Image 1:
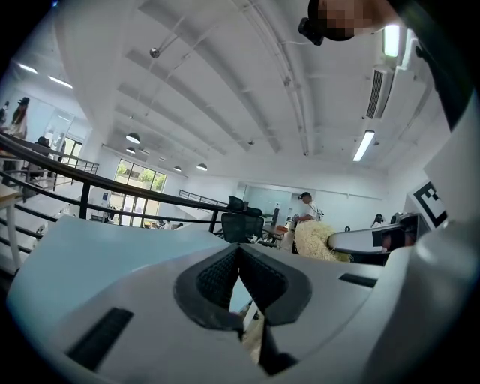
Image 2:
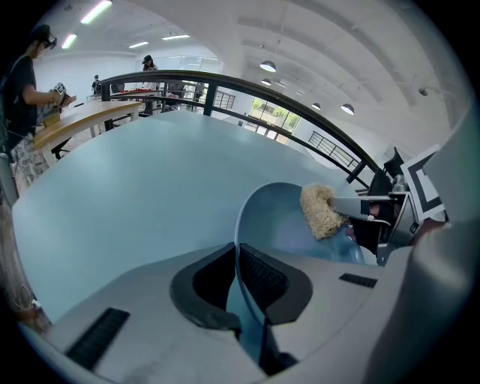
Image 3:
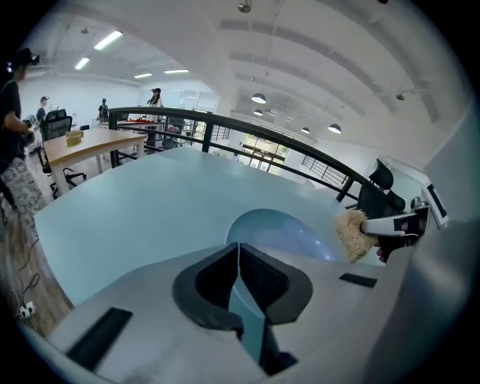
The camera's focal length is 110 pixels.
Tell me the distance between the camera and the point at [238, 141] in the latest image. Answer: Close to 6.37 m.
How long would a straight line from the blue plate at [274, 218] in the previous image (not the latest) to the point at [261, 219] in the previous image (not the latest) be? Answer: About 0.02 m apart.
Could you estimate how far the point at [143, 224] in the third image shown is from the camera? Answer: Estimated at 0.17 m.
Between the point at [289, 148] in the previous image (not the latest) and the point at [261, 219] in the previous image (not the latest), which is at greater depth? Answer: My answer is the point at [289, 148] in the previous image (not the latest).
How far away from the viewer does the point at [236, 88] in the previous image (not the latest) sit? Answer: The camera is 0.60 m from the point at [236, 88] in the previous image (not the latest).
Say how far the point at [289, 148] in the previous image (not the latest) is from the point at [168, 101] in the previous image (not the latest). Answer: Around 0.99 m, point to point.
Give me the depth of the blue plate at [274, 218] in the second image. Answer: 0.16 m.
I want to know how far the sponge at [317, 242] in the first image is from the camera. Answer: Close to 0.14 m.
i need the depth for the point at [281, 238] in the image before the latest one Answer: The depth is 0.15 m.
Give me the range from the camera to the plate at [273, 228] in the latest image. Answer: About 0.26 m from the camera.
